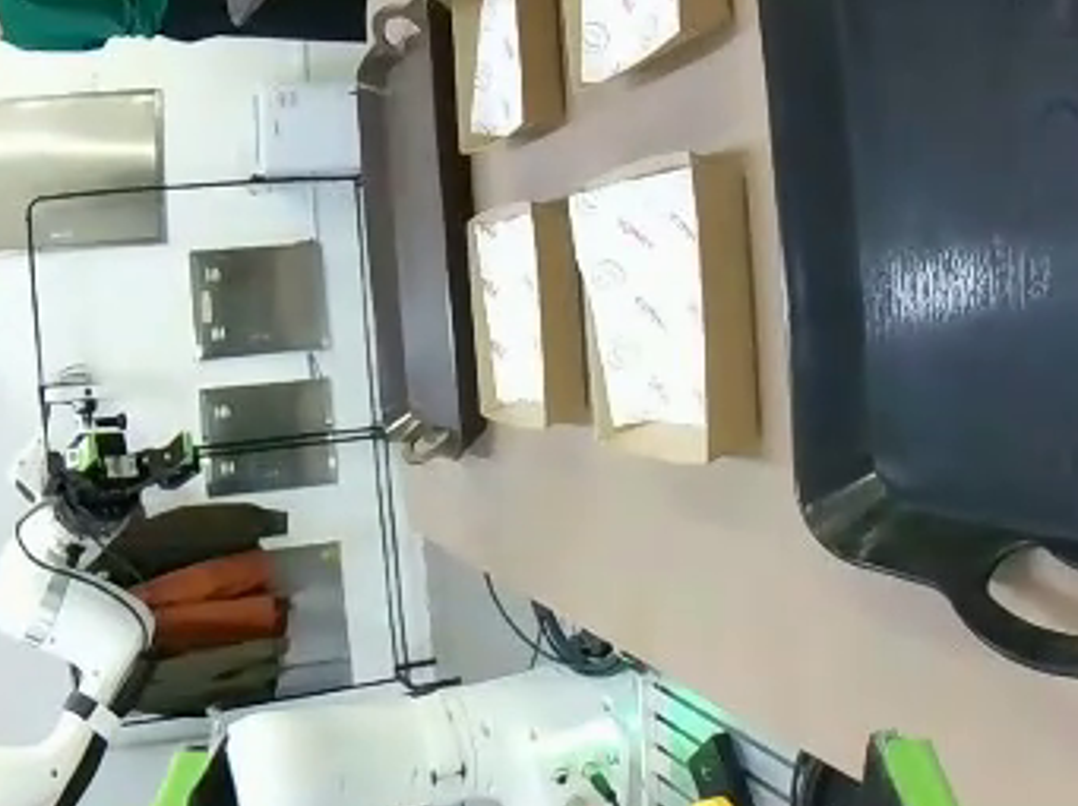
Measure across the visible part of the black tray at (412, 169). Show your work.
Physical size ≈ 39.3 cm
Edges: (403, 9), (435, 453)
Apparent size = √((435 − 403)² + (453 − 9)²) = 445 px
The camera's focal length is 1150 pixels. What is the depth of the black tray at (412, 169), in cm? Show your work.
Depth = focal length × physical size / apparent size = 1150 × 39.3 / 445 = 101.6 cm
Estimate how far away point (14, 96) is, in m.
3.568
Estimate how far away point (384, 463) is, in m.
4.098
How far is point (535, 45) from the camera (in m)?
0.689
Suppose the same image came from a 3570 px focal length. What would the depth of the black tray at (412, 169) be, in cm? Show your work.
Depth = focal length × physical size / apparent size = 3570 × 39.3 / 445 = 315.3 cm
